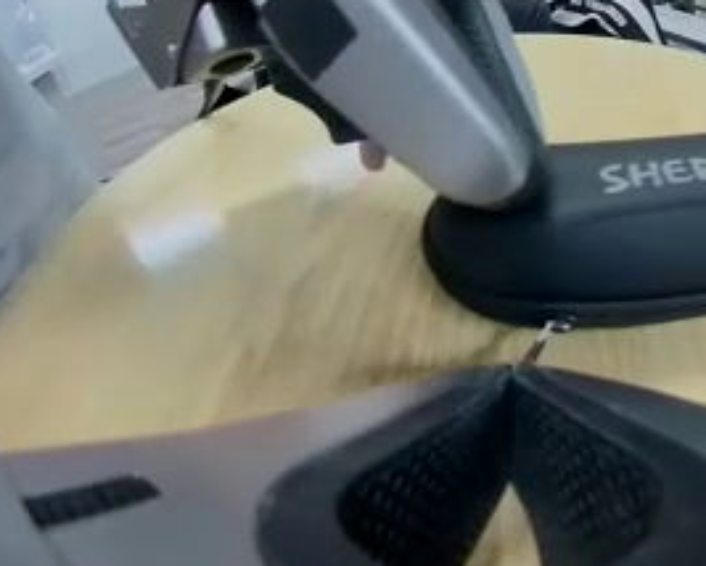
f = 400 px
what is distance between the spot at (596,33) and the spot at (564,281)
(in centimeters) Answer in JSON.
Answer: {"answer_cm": 91.7}
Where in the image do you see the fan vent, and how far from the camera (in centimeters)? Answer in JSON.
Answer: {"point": null, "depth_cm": null}
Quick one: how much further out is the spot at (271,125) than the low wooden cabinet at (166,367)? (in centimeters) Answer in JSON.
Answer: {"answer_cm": null}
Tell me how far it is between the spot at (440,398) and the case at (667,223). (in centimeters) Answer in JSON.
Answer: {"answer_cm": 8.8}
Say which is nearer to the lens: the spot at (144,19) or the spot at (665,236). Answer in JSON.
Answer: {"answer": "spot at (665,236)"}
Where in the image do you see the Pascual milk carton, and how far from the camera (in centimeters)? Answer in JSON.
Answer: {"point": null, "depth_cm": null}
